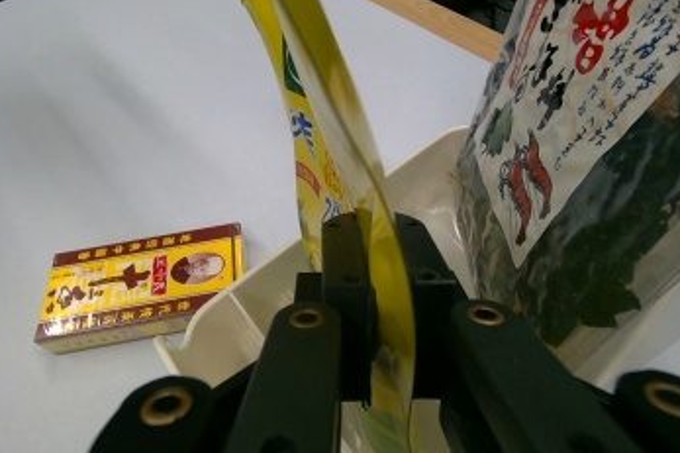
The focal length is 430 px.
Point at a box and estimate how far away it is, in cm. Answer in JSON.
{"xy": [130, 289], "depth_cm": 25.4}
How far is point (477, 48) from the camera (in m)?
0.426
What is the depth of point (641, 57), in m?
0.119
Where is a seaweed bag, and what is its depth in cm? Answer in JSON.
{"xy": [602, 163], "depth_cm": 12.7}
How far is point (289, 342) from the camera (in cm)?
6.6
